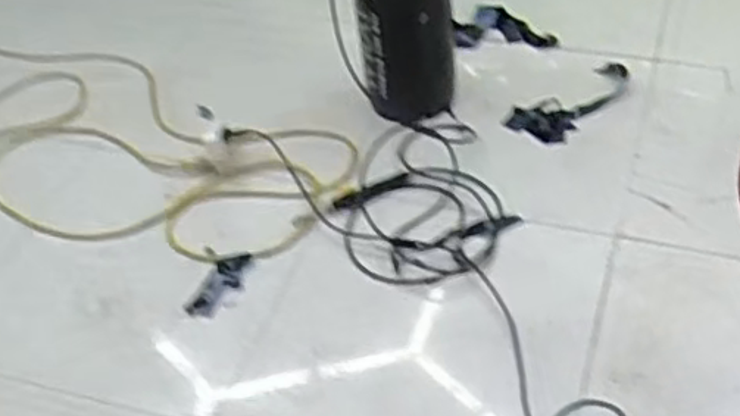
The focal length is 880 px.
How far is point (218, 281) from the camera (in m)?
1.712
